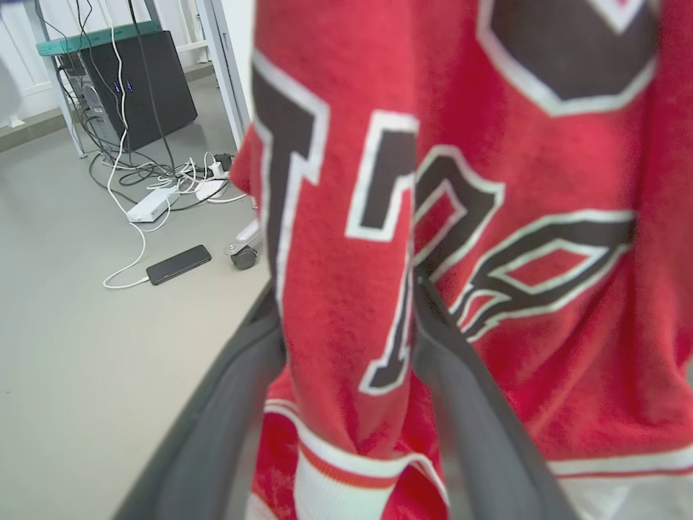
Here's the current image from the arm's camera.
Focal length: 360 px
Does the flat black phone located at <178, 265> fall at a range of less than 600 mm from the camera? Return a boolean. False
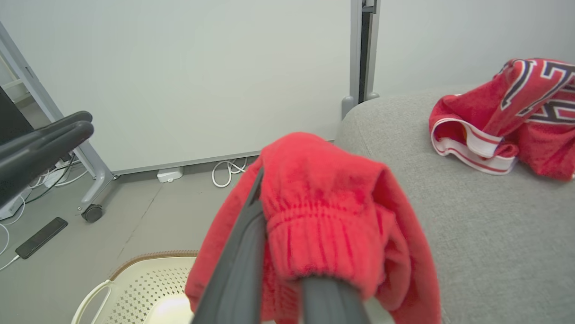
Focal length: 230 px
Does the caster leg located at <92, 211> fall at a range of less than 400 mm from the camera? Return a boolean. False
